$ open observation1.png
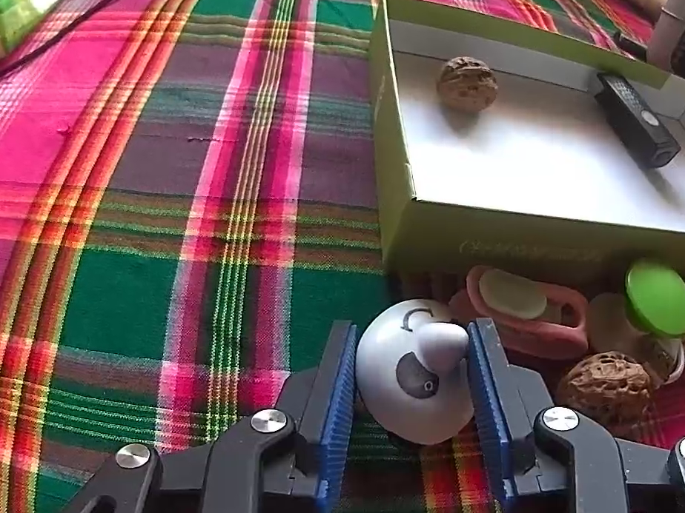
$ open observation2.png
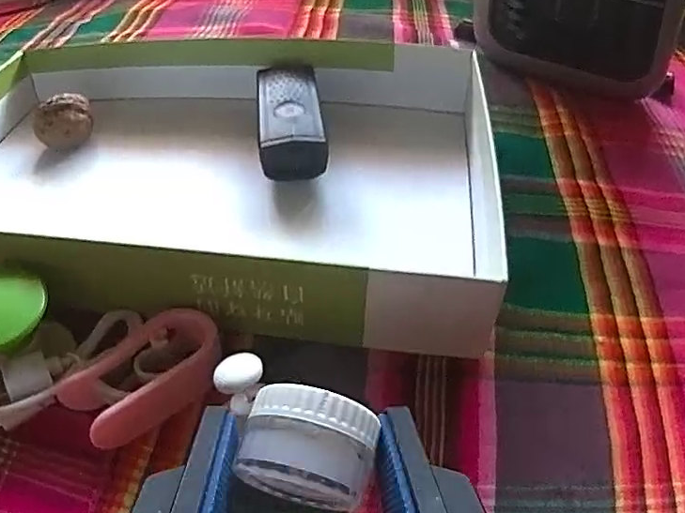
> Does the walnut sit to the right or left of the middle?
left
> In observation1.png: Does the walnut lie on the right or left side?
right
